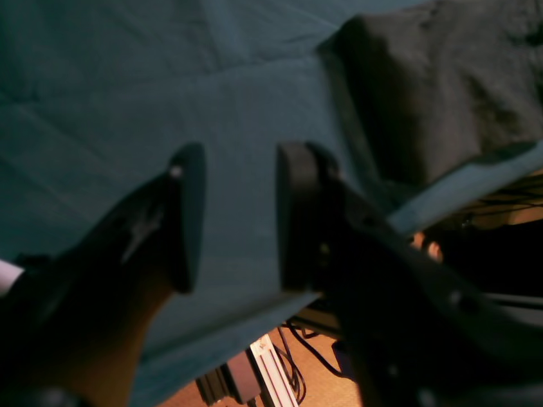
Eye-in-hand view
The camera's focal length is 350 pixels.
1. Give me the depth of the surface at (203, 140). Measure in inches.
Maybe 9.7 in.
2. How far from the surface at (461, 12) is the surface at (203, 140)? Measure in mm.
I get 263 mm.
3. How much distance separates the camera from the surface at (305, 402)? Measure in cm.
It's roughly 104.0 cm from the lens.
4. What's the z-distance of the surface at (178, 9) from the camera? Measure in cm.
Somewhere near 25.4 cm.
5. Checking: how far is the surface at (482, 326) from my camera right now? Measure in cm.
Depth: 5.8 cm.
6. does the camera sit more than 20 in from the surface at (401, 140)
Nope
